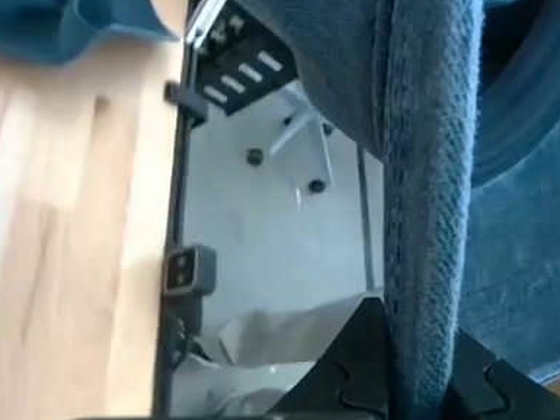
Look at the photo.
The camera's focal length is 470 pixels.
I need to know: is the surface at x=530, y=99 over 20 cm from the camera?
No
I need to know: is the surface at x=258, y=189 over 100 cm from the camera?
Yes
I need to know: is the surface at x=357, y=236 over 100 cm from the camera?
Yes
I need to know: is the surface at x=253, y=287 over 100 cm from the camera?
Yes
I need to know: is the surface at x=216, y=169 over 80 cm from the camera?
Yes
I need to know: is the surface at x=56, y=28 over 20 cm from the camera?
Yes
